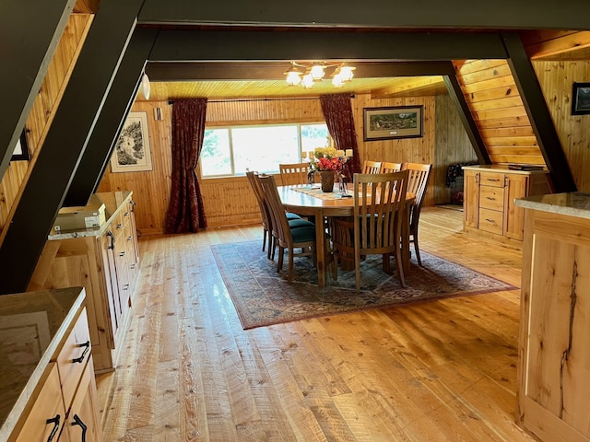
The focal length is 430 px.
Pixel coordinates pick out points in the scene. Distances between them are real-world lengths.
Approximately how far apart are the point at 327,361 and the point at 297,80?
2669 mm

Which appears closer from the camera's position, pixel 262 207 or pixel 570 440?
pixel 570 440

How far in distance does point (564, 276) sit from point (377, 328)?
1.54 m

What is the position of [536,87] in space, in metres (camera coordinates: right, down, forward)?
(2.39, -1.33, 4.30)

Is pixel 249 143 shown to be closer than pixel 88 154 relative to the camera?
No

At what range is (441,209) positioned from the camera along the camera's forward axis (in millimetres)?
7930

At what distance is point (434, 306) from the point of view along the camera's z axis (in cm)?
339

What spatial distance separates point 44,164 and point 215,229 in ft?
15.8

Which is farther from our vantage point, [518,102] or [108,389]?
[518,102]

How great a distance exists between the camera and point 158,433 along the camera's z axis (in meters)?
2.03

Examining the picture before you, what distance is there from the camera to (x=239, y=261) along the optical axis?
4.93 meters

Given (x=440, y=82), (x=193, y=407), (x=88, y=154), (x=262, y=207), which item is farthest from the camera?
(x=440, y=82)

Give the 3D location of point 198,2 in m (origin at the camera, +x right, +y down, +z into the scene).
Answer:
(-0.50, -1.14, 2.27)

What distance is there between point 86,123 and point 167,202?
4.80m

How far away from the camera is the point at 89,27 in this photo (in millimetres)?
2080

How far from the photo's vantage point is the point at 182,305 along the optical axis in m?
3.68

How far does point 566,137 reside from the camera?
4578 mm

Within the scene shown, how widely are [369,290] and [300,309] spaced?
2.33 ft

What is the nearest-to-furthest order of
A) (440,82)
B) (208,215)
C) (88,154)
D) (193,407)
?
(193,407)
(88,154)
(440,82)
(208,215)

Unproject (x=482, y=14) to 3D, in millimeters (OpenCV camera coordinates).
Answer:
(1121, -1237, 2594)

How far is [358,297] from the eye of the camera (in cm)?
365

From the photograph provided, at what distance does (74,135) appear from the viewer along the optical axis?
221 centimetres

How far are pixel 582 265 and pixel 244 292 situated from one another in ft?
9.15
